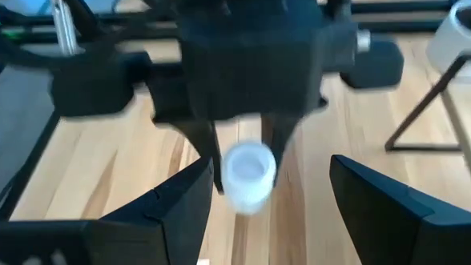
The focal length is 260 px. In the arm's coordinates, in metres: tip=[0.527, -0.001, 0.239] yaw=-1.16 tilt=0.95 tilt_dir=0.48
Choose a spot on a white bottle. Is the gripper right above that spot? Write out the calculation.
White bottle: pixel (248, 173)
Going straight down, the gripper lands at: (279, 248)
Error right in the picture ≈ -0.016 m
Error up in the picture ≈ 0.013 m
Picture right, in the arm's axes = (cos(yaw), sin(yaw)) = (cos(-1.16), sin(-1.16)) = (0.399, -0.917)
Picture up, in the arm's axes = (-sin(yaw), cos(yaw)) = (0.917, 0.399)
Move = error right × picture right + error up × picture up = -0.016 × (0.399, -0.917) + 0.013 × (0.917, 0.399) = (0.006, 0.020) m
New position = tip + move = (0.527, -0.001) + (0.006, 0.020) = (0.533, 0.019) m
Length of the move = √(0.006² + 0.020²) = 0.021 m
Lined up (within 0.02 m)? 0.021 ≥ 0.02, so no
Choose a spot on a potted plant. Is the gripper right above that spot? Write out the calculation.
Potted plant: pixel (468, 33)
Going straight down, the gripper lands at: (279, 248)
Error right in the picture ≈ 0.279 m
Error up in the picture ≈ 0.259 m
Picture right, in the arm's axes = (cos(yaw), sin(yaw)) = (cos(-1.16), sin(-1.16)) = (0.399, -0.917)
Picture up, in the arm's axes = (-sin(yaw), cos(yaw)) = (0.917, 0.399)
Move = error right × picture right + error up × picture up = 0.279 × (0.399, -0.917) + 0.259 × (0.917, 0.399) = (0.349, -0.153) m
New position = tip + move = (0.527, -0.001) + (0.349, -0.153) = (0.876, -0.154) m
Length of the move = √(0.349² + (-0.153)²) = 0.381 m
Lined up (within 0.02 m)? 0.381 ≥ 0.02, so no
